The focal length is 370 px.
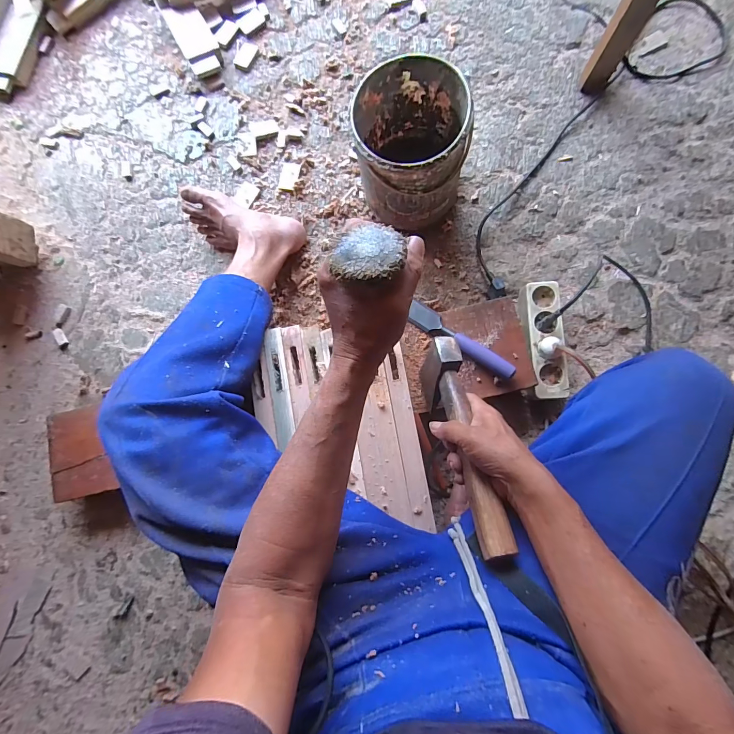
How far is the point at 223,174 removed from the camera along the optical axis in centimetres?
75.2

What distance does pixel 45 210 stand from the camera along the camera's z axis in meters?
0.760

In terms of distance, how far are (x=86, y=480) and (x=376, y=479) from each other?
0.497 meters

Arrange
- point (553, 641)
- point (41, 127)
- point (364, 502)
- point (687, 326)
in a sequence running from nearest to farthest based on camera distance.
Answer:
point (553, 641) < point (364, 502) < point (687, 326) < point (41, 127)

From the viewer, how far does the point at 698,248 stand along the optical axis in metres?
0.642

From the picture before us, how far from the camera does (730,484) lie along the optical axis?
59.3 centimetres

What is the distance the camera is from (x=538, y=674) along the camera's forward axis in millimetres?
304

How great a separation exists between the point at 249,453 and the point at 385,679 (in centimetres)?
25.4

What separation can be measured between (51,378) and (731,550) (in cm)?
121.8

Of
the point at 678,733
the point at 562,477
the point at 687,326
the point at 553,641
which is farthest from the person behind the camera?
the point at 687,326

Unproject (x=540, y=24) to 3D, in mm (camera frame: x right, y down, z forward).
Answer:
(342, -675, 723)

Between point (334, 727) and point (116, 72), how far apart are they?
1178 mm

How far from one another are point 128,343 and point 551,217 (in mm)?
839

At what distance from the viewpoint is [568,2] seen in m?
0.719

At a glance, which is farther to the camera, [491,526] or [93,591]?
[93,591]

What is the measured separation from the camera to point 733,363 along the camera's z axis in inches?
24.41

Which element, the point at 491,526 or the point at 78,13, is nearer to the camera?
the point at 491,526

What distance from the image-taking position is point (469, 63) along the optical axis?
0.730 meters

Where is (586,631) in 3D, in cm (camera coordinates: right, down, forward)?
(19.1, 23.0, 31.9)

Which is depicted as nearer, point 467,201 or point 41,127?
point 467,201

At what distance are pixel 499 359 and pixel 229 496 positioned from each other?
0.419 metres

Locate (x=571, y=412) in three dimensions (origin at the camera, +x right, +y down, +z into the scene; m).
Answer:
(0.237, 0.053, 0.425)

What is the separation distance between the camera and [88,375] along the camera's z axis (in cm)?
70.6
